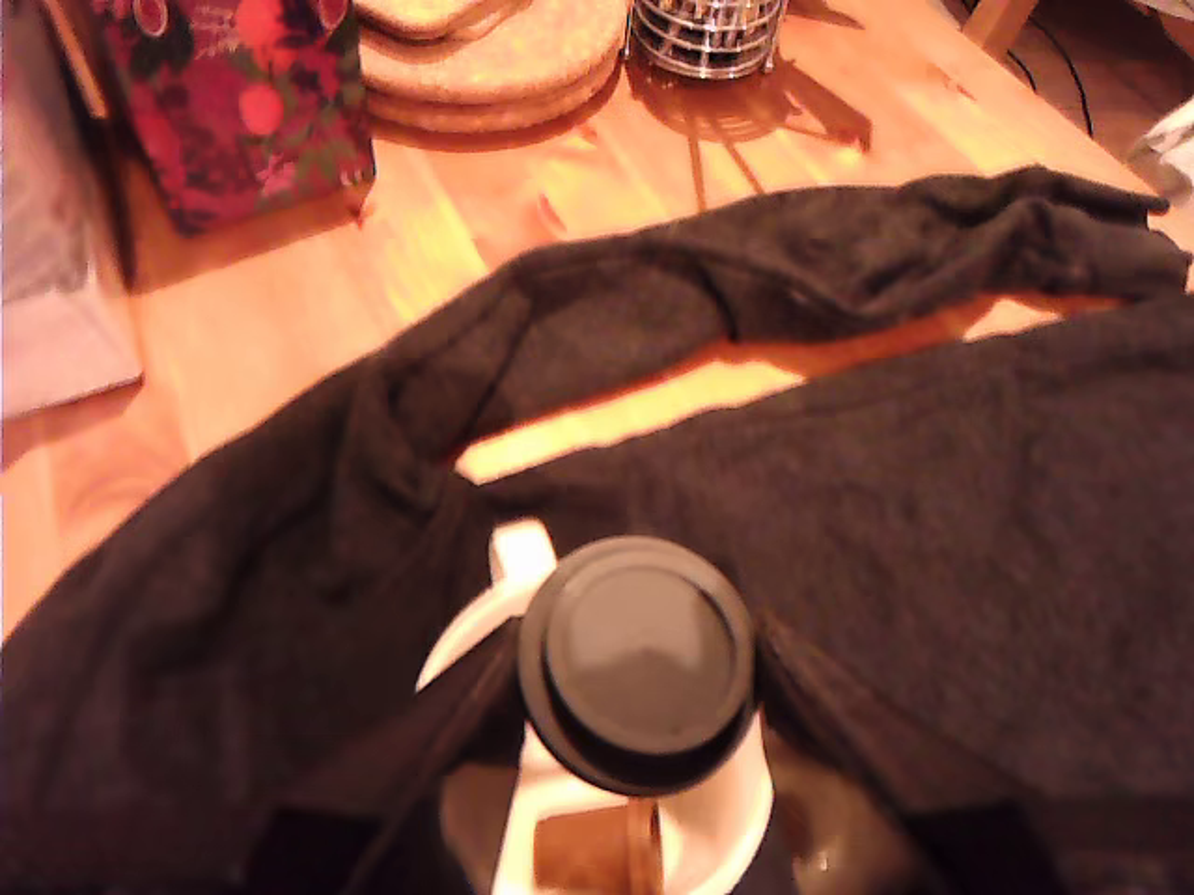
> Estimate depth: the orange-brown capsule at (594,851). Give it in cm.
Its depth is about 22.4cm.
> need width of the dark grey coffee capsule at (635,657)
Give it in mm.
It measures about 31mm.
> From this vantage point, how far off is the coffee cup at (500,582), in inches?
About 8.7in.
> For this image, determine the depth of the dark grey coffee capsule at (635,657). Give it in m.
The camera is 0.109m from the dark grey coffee capsule at (635,657).
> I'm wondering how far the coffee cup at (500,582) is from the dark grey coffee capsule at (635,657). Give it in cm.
About 11.7cm.
